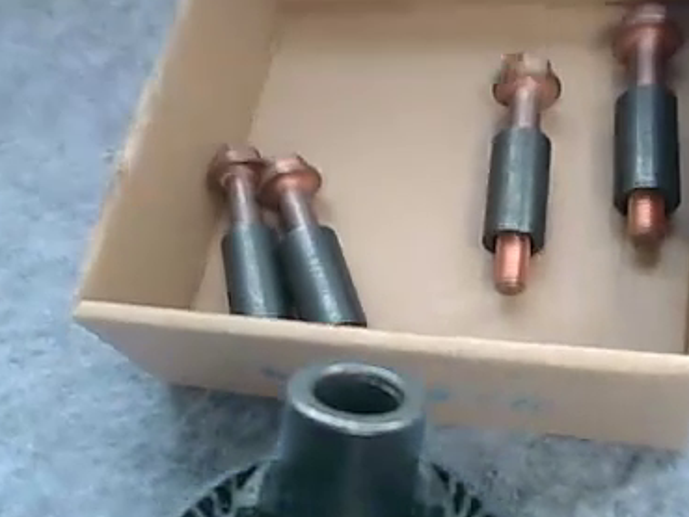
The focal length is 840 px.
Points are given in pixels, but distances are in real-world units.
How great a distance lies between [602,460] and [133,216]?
145 millimetres

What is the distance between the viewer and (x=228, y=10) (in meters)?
0.28

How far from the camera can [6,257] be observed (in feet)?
1.00

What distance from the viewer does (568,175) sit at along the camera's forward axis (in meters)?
0.26

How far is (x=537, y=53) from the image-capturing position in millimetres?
282

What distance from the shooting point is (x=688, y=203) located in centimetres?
24.2

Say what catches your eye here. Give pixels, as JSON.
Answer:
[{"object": "black sleeve", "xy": [347, 415]}]

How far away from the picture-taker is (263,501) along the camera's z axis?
11.4 centimetres

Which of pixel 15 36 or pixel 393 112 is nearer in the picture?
pixel 393 112

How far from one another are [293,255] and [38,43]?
0.572 feet

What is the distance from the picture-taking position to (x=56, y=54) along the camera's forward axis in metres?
0.35

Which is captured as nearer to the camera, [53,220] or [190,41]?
[190,41]

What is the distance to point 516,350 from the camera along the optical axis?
0.591 ft

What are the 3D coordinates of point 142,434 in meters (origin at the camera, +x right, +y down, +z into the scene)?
(-0.061, 0.053, 0.255)

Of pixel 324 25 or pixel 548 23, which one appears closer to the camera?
pixel 548 23

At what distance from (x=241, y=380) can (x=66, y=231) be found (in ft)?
0.34

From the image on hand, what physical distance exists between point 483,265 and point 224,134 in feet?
0.32

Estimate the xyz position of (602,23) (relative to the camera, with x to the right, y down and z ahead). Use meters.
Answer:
(0.085, -0.077, 0.280)
